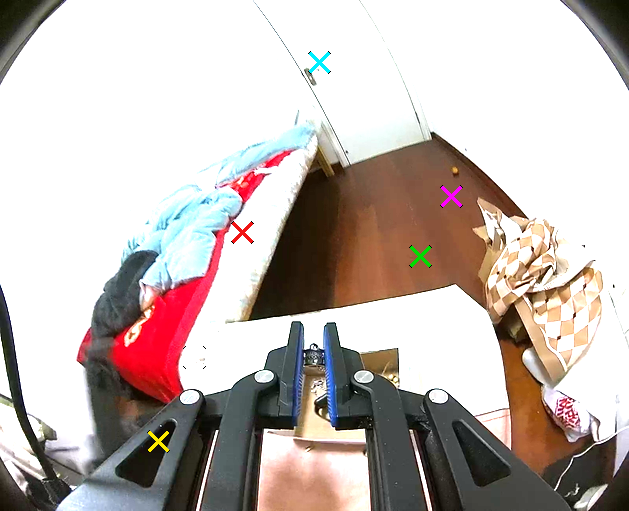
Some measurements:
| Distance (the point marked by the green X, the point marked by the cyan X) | 1812 mm |
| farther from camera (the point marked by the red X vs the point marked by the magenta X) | the point marked by the magenta X |
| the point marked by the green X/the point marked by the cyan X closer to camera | the point marked by the green X |
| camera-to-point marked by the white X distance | 524 mm |
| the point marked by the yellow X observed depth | 43 mm |
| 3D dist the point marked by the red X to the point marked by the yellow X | 888 mm |
